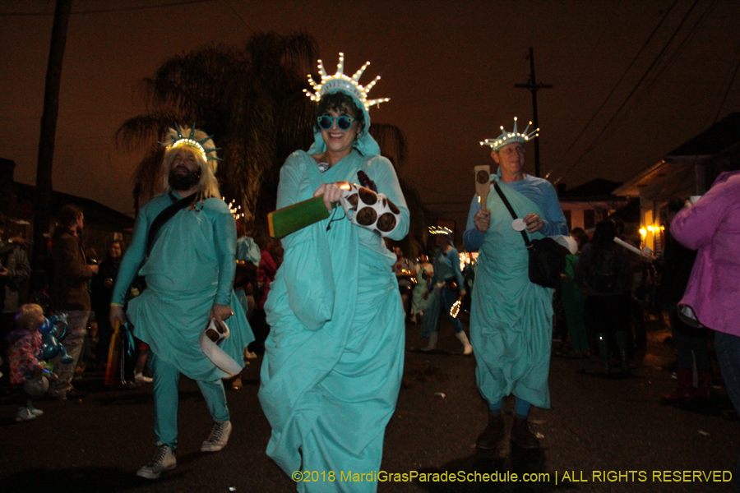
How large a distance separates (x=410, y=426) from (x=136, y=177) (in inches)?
633

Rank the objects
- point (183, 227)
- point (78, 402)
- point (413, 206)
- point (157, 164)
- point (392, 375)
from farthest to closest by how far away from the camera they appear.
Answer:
point (413, 206), point (157, 164), point (78, 402), point (183, 227), point (392, 375)

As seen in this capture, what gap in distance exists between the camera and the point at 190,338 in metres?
4.53

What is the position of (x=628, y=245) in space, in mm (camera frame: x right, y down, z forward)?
(2962, -14, 7742)

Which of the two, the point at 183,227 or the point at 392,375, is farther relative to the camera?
the point at 183,227

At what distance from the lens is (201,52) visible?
66.1 feet

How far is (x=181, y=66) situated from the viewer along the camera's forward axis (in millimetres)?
20031

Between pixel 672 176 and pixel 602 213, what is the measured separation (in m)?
22.5

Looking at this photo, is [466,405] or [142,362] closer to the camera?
[466,405]

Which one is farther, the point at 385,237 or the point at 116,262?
the point at 116,262

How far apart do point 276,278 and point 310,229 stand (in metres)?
0.32

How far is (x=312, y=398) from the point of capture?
10.2ft

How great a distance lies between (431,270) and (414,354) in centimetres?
828

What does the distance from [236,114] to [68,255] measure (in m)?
12.1

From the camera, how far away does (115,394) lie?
7.19 metres

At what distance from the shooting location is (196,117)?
20.0m

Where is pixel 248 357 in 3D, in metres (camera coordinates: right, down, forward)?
(-1.80, 1.65, 10.03)

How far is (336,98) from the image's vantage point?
135 inches

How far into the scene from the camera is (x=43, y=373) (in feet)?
20.4

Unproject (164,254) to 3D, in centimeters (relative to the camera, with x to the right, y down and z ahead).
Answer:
(-137, 5, 451)

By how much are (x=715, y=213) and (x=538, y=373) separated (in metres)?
2.04

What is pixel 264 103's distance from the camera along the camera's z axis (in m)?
19.2

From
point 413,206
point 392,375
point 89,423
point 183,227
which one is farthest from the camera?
point 413,206
